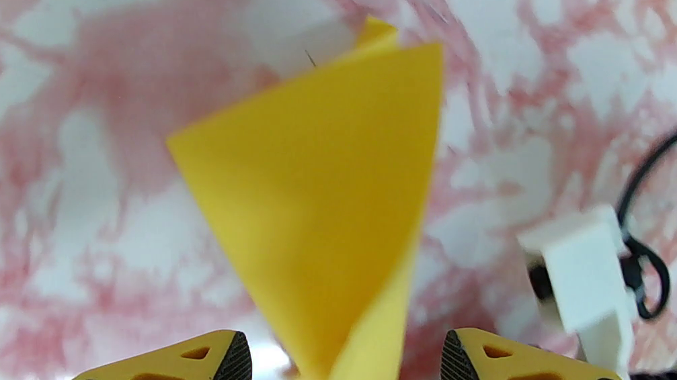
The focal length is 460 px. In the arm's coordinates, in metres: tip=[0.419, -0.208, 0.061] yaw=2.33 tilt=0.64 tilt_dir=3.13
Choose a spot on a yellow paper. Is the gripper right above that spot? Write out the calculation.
Yellow paper: pixel (309, 178)
Spot straight below the gripper: (238, 263)
Error right in the image: about 0.020 m
Error up in the image: about 0.029 m
Image right, in the arm's axes = (cos(yaw), sin(yaw)) = (cos(2.33), sin(2.33)) = (-0.688, 0.725)
Image up, in the arm's axes = (-sin(yaw), cos(yaw)) = (-0.725, -0.688)
Move = error right * image right + error up * image up = 0.020 * (-0.688, 0.725) + 0.029 * (-0.725, -0.688) = (-0.035, -0.005) m
Goal = tip + move = (0.419, -0.208) + (-0.035, -0.005) = (0.384, -0.213) m
Distance to move = sqrt((-0.035)^2 + (-0.005)^2) = 0.035 m
Lined up (within 0.02 m)? 0.035 >= 0.02, so no
